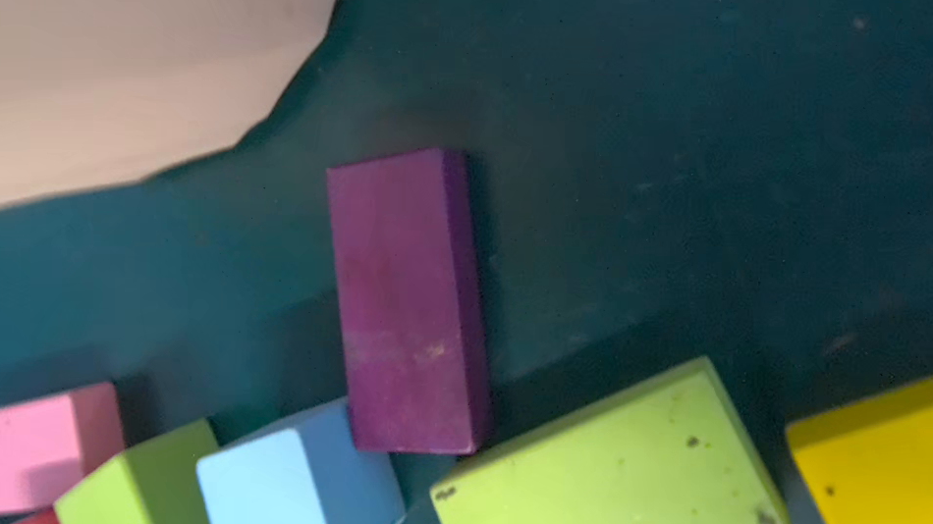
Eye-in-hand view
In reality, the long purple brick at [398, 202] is 3 centimetres wide.
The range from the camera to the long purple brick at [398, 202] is 14 centimetres.
